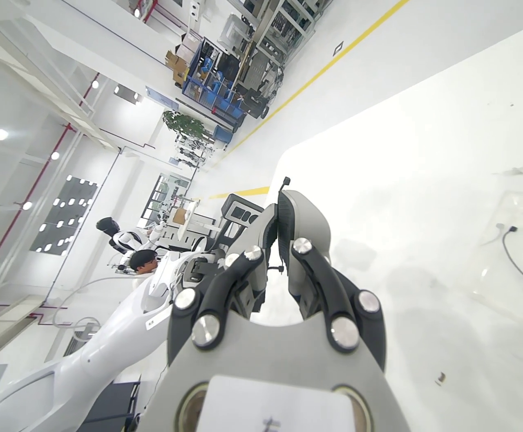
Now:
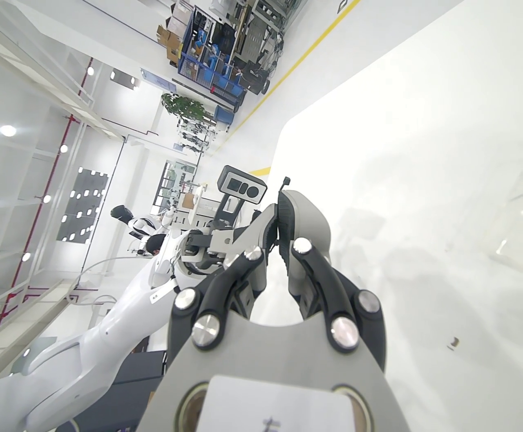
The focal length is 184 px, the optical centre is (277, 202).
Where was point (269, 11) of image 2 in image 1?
[271, 48]
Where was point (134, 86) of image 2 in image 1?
[136, 101]
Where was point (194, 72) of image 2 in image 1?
[197, 94]
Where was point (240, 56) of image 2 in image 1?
[242, 84]
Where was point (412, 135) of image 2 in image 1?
[399, 177]
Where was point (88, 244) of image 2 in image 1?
[64, 256]
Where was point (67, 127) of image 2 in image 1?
[62, 135]
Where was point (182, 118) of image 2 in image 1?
[181, 134]
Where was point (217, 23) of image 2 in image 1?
[223, 53]
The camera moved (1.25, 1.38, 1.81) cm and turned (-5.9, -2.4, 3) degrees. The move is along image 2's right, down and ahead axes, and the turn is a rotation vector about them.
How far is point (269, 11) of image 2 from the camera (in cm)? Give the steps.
Same point in image 1: (271, 48)
Lens distortion: small
Without the rotation = (271, 48) rotated by (5.9, 2.4, -3) degrees = (269, 13)
Shift in y = 13 - 11 = 2 px, too small to triangulate
Depth by eye ~ 334.3 cm
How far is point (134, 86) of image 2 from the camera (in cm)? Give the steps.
Same point in image 1: (136, 101)
Lens distortion: small
Without the rotation = (136, 101) rotated by (5.9, 2.4, -3) degrees = (134, 86)
Shift in x = 134 - 134 = 0 px, too small to triangulate
Depth by eye ~ 519.4 cm
